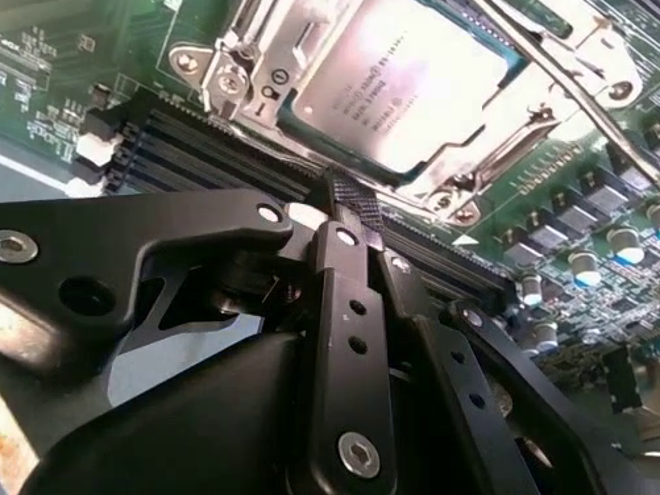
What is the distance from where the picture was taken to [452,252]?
179 mm

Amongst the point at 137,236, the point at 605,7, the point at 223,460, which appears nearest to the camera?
the point at 223,460

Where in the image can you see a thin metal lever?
[622,134]

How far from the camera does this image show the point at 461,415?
0.259 feet

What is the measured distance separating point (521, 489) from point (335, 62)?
0.09m

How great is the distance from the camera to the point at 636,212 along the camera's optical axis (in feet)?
0.51

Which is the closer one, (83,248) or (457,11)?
(83,248)

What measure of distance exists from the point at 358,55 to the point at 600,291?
126 millimetres

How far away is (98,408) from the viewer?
6.7 centimetres

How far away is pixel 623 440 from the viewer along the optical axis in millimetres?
210

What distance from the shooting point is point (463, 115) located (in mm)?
128

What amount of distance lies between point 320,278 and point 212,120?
0.237ft

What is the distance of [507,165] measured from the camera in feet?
0.46

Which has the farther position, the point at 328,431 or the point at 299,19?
the point at 299,19

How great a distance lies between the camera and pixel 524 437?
0.334ft

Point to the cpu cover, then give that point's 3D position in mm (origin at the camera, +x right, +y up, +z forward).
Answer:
(502, 121), at (43, 31, 129)

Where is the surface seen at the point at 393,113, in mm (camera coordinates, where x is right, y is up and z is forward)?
(16, 34, 130)

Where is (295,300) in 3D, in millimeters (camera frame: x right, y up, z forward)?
(-7, -11, 108)
